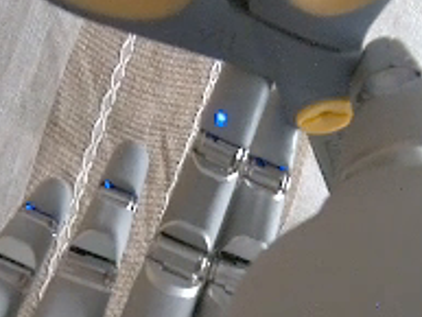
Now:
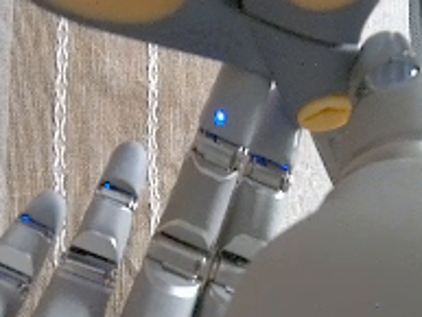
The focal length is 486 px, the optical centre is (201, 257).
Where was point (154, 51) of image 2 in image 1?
out of view
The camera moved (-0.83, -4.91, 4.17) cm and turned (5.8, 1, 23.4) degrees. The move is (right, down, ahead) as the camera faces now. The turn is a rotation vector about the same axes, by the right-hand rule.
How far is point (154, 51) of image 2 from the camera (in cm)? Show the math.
In image 1: out of view, so can't triangulate
Depth ≈ 59.3 cm
